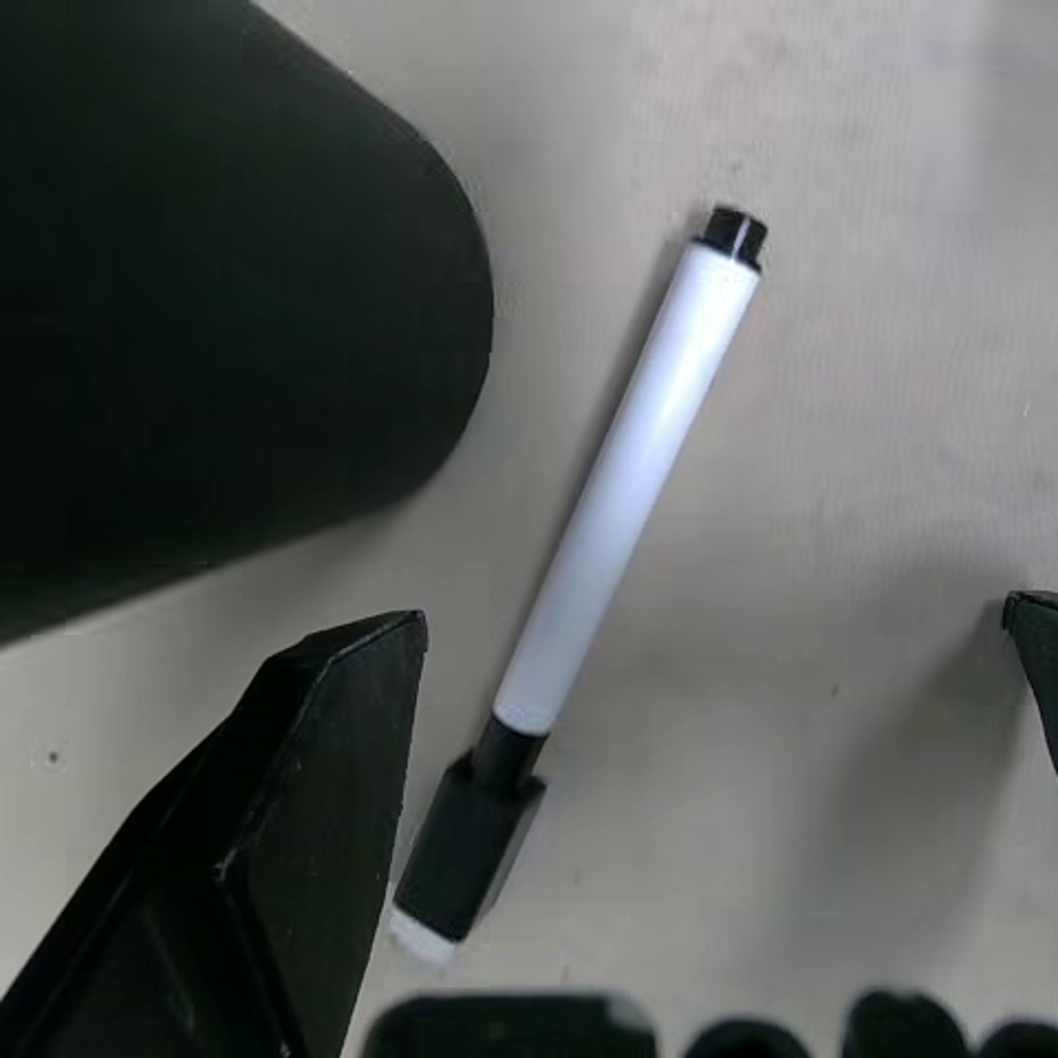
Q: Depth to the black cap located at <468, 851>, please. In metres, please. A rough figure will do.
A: 0.12
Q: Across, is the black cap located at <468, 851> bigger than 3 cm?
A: nope
